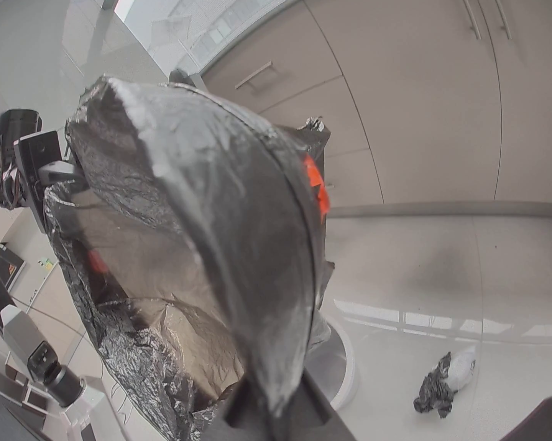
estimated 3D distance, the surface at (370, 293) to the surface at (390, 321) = 11.3 centimetres
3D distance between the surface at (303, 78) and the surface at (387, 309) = 69.7 centimetres
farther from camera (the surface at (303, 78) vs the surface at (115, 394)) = The surface at (115, 394)
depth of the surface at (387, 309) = 50.5 centimetres
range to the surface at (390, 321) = 47.3 centimetres
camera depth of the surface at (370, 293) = 56.9 centimetres
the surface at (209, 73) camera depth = 57.5 centimetres
